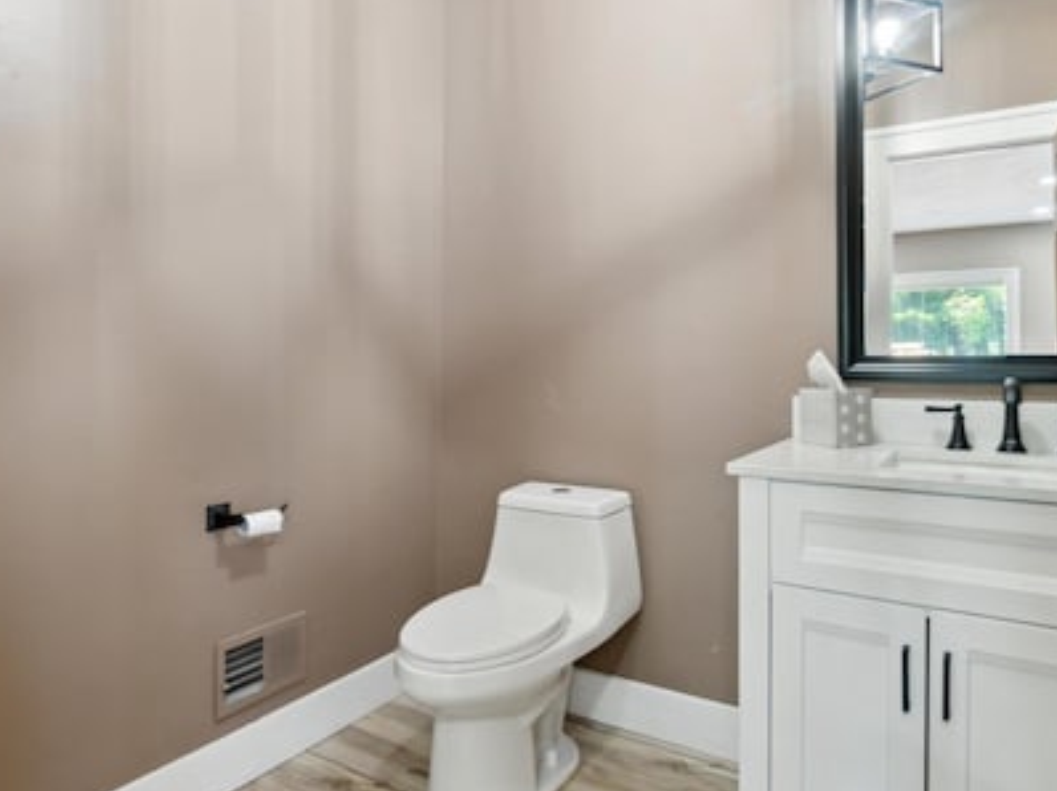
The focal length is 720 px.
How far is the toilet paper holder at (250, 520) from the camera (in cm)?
179.8
